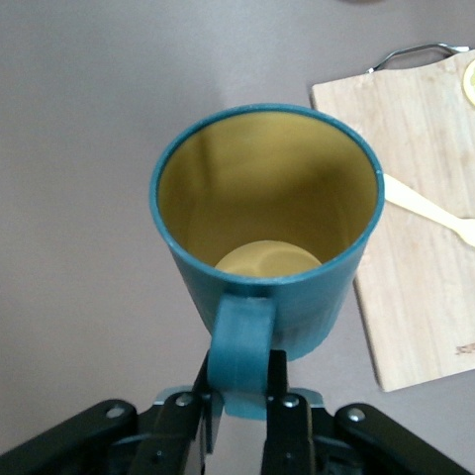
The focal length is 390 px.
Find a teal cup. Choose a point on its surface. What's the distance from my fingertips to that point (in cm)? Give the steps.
Where the fingertips would meet: at (246, 386), depth: about 16.4 cm
Teal cup: at (268, 190), depth: about 18.0 cm
Ahead = object depth - fingertip depth = 18.0 - 16.4 = 1.6 cm
Right of the fingertips: about 1.0 cm
Down from the fingertips: about -8.6 cm
Distance = sqrt(ahead^2 + right^2 + down^2) = sqrt(1.6^2 + 1.0^2 + (-8.6)^2) = 8.8 cm
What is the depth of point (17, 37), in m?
0.39
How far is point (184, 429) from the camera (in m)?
0.10
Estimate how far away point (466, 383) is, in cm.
41.9
